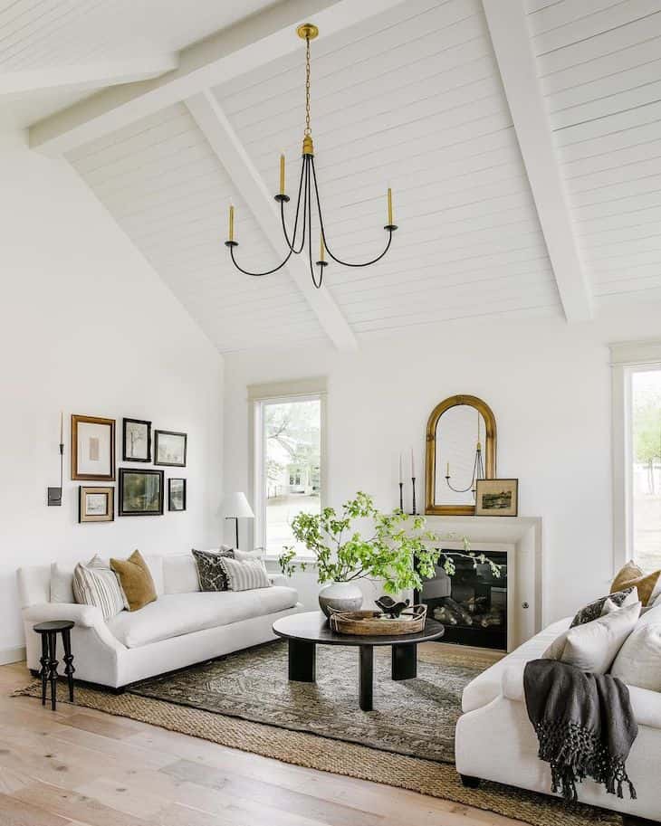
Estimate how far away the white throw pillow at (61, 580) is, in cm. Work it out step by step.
Opposite edges: (64, 562), (61, 603)
Real size ≈ 25.7 cm
Size in pixels = √((64 - 61)² + (603 - 562)²) = 41 px
Focal length ≈ 720 px
Distance from the camera = focal length · real size / size in pixels = 720 · 25.7 / 41 = 451.3 cm
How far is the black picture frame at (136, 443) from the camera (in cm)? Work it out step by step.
Opposite edges: (136, 419), (136, 462)
Real size ≈ 36.9 cm
Size in pixels = 462 - 419 = 43 px
Distance from the camera = focal length · real size / size in pixels = 720 · 36.9 / 43 = 617.9 cm
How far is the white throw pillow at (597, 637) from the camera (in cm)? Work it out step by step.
Opposite edges: (543, 657), (639, 616)
Real size ≈ 41.7 cm
Size in pixels = √((639 - 543)² + (657 - 616)²) = 104 px
Distance from the camera = focal length · real size / size in pixels = 720 · 41.7 / 104 = 288.7 cm
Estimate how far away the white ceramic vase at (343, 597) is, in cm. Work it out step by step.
Opposite edges: (318, 599), (362, 599)
Real size ≈ 26.2 cm
Size in pixels = 362 - 318 = 44 px
Distance from the camera = focal length · real size / size in pixels = 720 · 26.2 / 44 = 428.7 cm
